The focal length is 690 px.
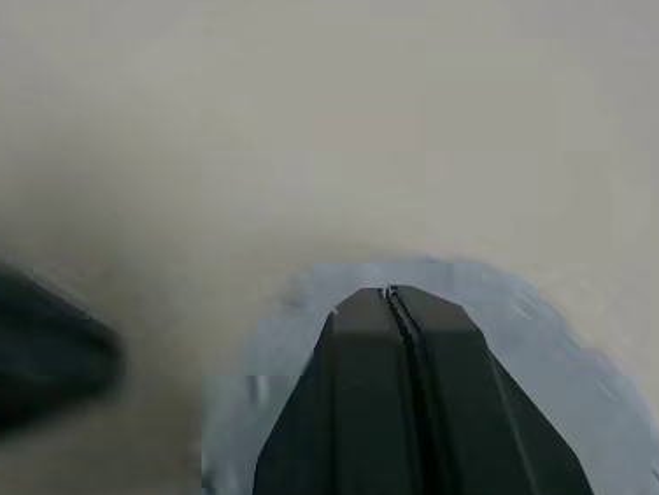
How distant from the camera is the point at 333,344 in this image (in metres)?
0.073

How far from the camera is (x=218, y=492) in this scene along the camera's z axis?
8.6cm

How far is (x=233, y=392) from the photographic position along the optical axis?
0.097 metres

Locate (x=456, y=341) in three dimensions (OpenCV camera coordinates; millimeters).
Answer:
(13, 10, 73)

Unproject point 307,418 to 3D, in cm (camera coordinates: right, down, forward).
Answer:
(-0.2, 1.6, 6.7)

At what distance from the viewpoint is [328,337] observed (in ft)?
0.248

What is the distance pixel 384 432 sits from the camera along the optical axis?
64 millimetres

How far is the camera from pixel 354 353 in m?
0.071

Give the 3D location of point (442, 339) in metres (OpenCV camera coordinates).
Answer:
(0.012, 0.009, 0.073)

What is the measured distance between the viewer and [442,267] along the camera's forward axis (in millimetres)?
118

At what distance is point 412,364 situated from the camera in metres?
0.071

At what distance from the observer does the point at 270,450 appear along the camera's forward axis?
7.1 centimetres
